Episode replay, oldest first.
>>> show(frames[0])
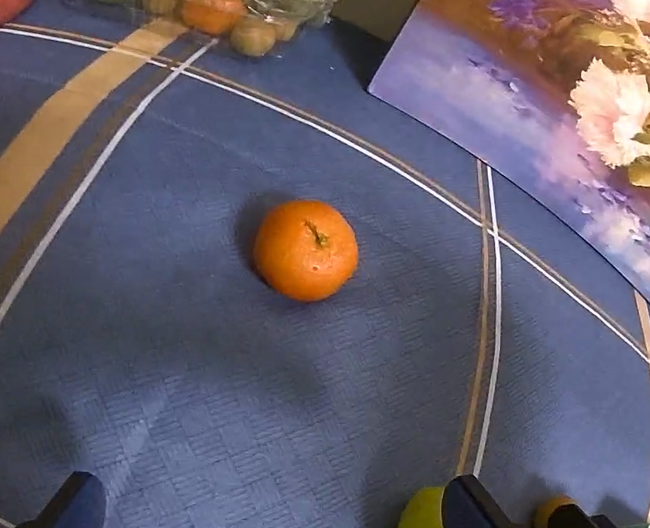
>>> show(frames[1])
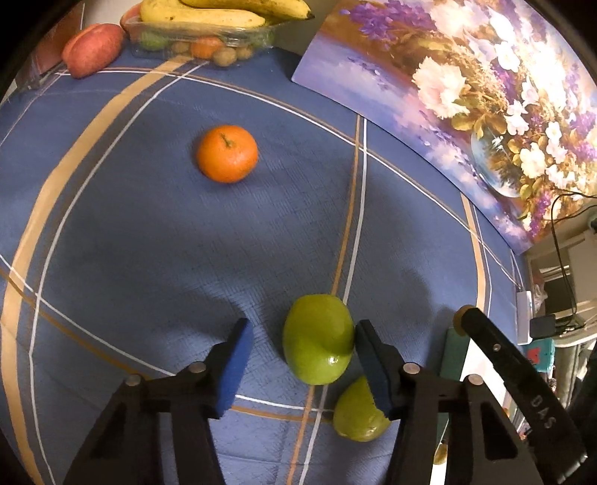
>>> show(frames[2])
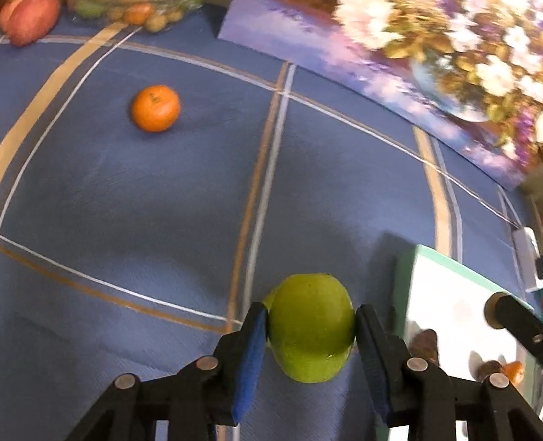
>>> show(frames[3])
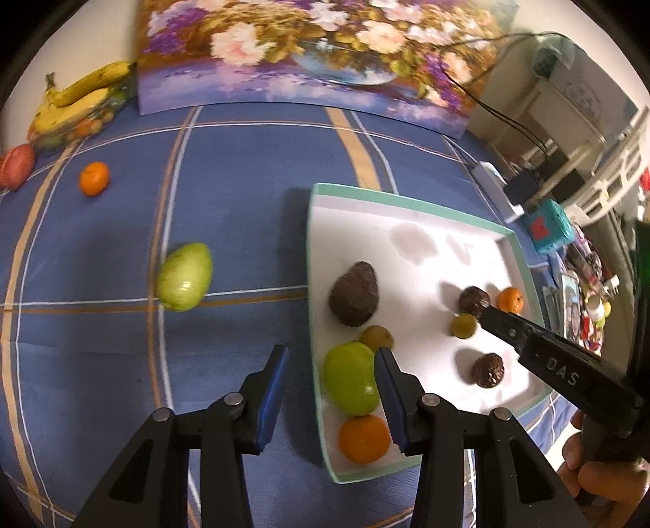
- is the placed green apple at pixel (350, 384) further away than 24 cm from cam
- No
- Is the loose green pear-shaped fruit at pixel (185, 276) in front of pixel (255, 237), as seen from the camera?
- Yes
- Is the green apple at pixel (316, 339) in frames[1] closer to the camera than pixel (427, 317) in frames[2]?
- Yes
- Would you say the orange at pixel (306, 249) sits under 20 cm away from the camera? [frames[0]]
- Yes
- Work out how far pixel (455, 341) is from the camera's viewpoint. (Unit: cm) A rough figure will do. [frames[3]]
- Approx. 21 cm
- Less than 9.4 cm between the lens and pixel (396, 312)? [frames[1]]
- No
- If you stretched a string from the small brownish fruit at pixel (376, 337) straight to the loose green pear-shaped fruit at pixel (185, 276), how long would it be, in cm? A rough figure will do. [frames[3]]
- Approx. 14 cm
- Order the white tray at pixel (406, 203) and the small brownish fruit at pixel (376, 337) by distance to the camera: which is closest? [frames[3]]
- The small brownish fruit
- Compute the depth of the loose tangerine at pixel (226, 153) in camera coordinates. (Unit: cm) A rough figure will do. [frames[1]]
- Approx. 12 cm
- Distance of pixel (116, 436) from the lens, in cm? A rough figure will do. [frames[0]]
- Approx. 12 cm
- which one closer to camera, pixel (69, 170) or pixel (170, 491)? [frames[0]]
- Pixel (170, 491)
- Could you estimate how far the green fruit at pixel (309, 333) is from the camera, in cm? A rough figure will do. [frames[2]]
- Approx. 10 cm
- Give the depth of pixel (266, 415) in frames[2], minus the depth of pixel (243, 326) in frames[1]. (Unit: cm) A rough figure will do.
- 5 cm
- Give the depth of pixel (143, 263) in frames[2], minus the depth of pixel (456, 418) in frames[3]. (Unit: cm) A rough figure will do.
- 11 cm
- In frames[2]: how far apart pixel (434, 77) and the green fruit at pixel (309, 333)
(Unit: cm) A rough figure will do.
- Approx. 36 cm
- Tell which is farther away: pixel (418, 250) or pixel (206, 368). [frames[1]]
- Pixel (418, 250)
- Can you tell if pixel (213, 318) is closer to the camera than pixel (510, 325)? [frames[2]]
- No
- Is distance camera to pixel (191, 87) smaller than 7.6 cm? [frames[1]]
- No
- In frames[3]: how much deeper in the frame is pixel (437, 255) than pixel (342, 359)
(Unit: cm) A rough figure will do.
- Approx. 10 cm
